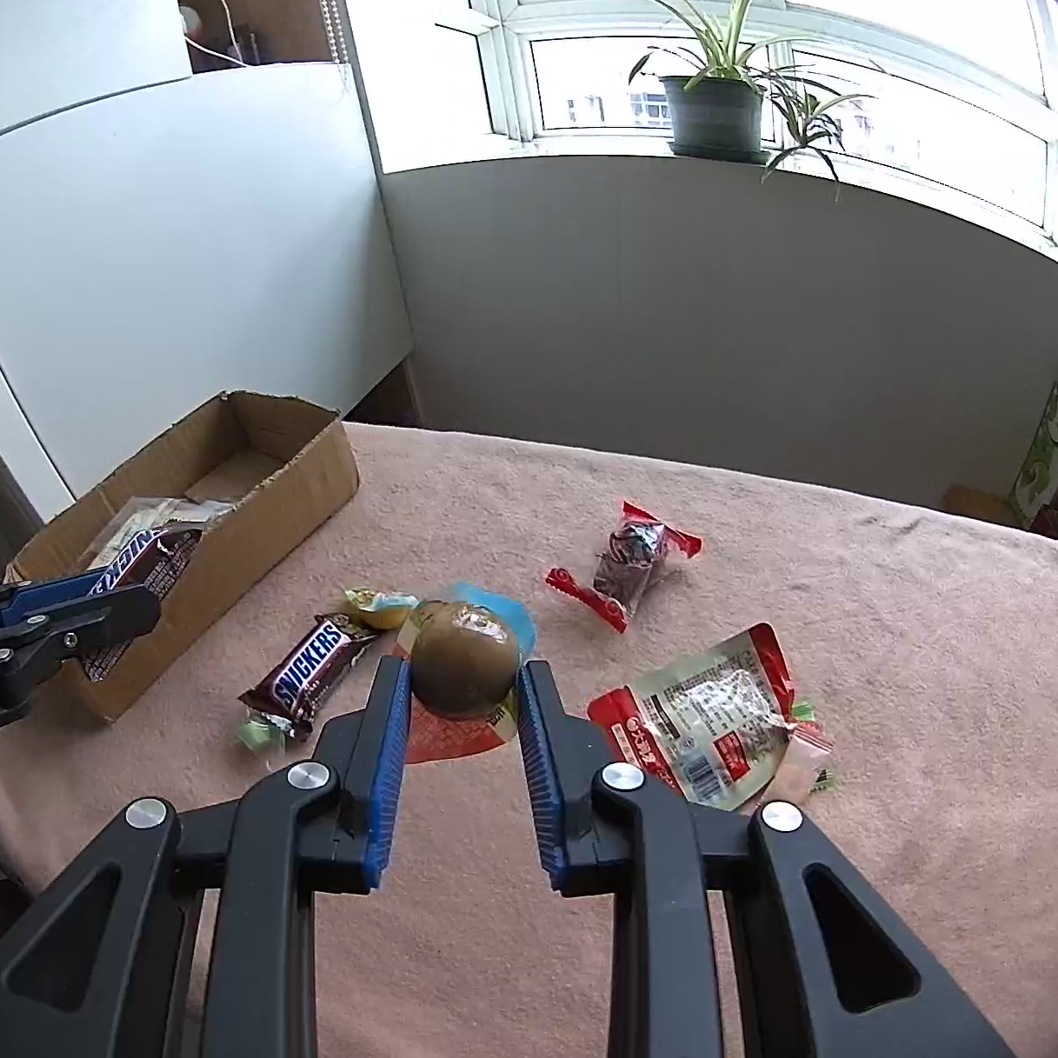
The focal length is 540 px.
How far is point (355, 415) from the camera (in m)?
0.937
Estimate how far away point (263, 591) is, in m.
0.333
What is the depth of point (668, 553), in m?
0.304
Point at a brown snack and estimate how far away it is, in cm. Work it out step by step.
Position in the image: (466, 662)
Edges: (437, 714), (489, 610)
Apparent size = sqrt((489 - 437)**2 + (714 - 610)**2) = 116 px
Actual size ~ 2.6 cm
Depth = focal length * actual size / apparent size = 540 * 2.6 / 116 = 12.1 cm
